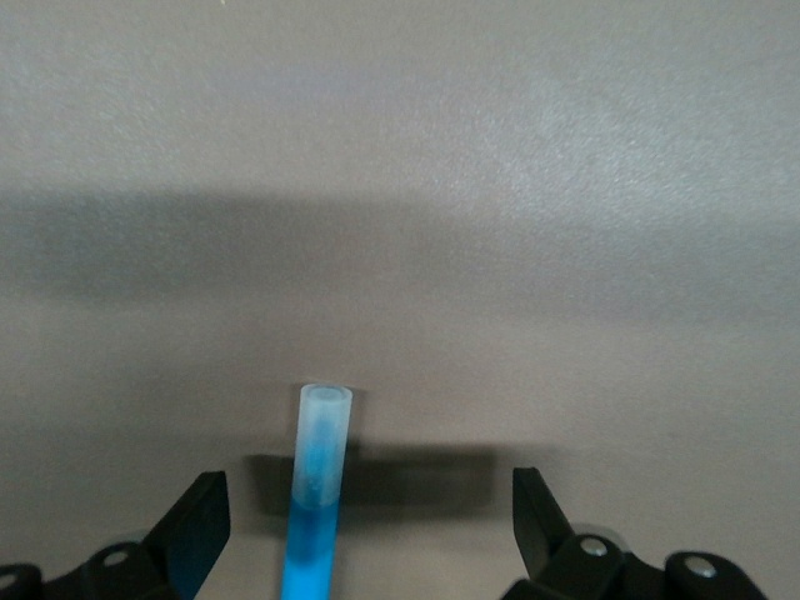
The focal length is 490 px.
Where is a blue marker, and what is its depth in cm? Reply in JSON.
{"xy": [323, 419], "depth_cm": 14.3}
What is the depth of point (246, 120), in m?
0.132
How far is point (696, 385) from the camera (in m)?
0.150
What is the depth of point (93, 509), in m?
0.154
